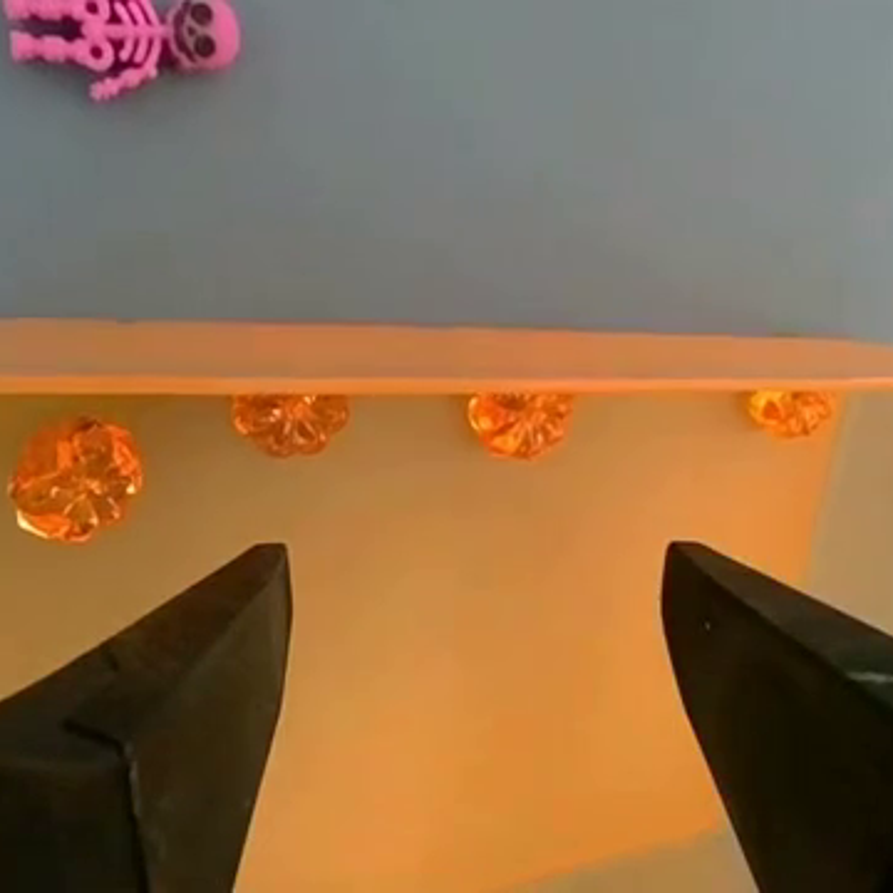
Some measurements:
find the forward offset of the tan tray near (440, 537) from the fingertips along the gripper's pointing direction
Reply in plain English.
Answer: In the pointing direction, the distance still to close between the jaws and the tan tray near (440, 537) is 0.075m.
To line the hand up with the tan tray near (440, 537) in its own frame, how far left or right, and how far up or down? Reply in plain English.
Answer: The sideways and vertical offset from the gripper's axis to the tan tray near (440, 537) is 0.004m left and 0.032m down.
